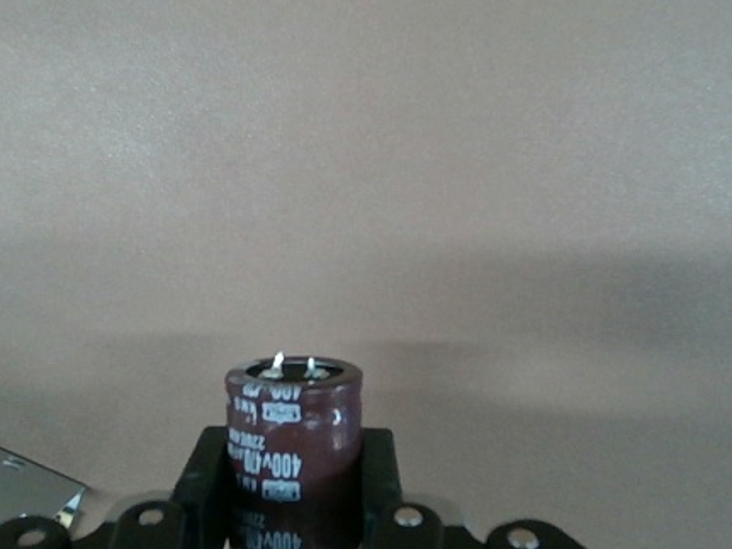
The spot at pixel (573,128) — depth? Round it.
22 cm
How far is the capacitor at (294,469) from me, looking through this camera? Round it.
13 cm
How far does the camera sit from the spot at pixel (313,12)? Round it.
22 cm
Find the distance between the spot at pixel (467,452) and the camera. Round it.
24 cm
Which one is more in the foreground, the spot at pixel (275,471) or the spot at pixel (573,344)?
The spot at pixel (275,471)
